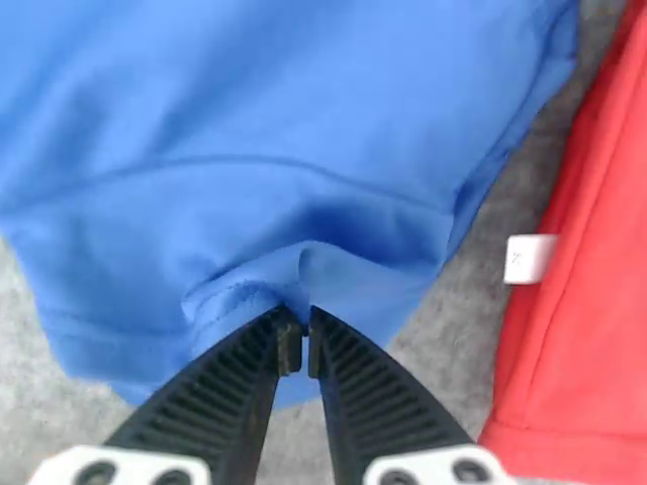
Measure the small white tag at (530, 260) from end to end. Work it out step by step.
True size ≈ 1.6 cm
Opposite edges: (530, 234), (530, 284)
Size in pixels = 284 − 234 = 50 px
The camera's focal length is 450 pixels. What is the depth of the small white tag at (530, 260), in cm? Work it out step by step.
Depth = focal length × true size / size in pixels = 450 × 1.6 / 50 = 14.4 cm
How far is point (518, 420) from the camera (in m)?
0.152
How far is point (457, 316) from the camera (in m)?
0.173
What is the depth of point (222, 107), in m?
0.133
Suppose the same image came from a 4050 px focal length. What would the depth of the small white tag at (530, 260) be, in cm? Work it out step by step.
Depth = focal length × true size / size in pixels = 4050 × 1.6 / 50 = 129.6 cm
